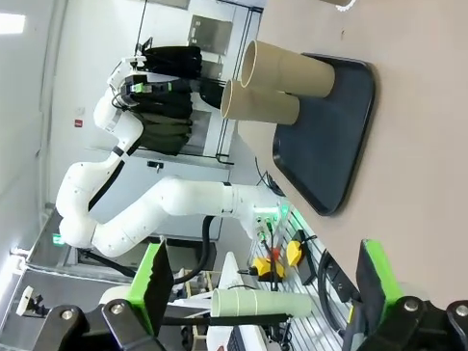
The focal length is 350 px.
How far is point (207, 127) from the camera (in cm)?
455.2
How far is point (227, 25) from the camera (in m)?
4.182
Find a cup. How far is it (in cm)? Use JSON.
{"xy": [273, 67], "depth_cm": 57.0}
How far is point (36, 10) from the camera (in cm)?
285.6
